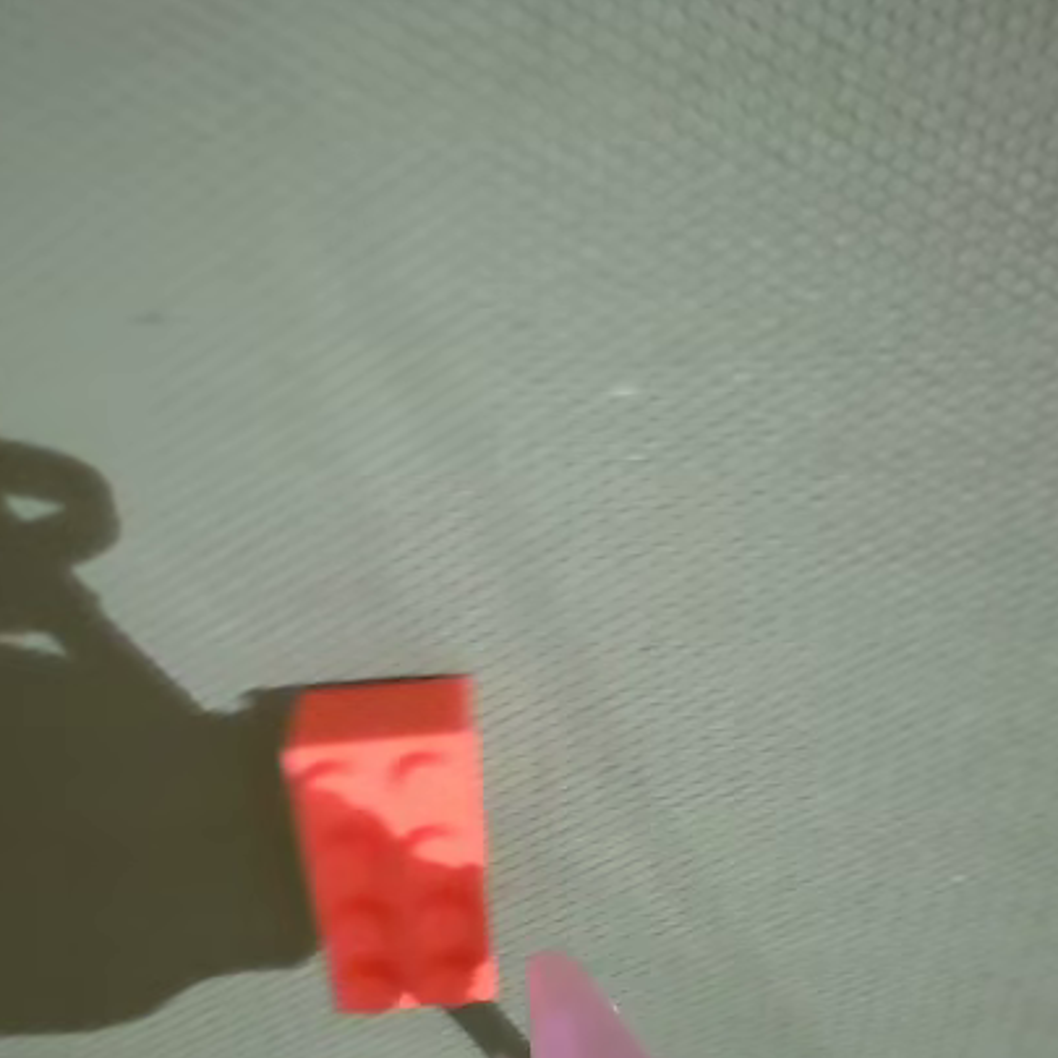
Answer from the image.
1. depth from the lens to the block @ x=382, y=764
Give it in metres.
Maybe 0.076m.
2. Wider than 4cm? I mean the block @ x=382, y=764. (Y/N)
N
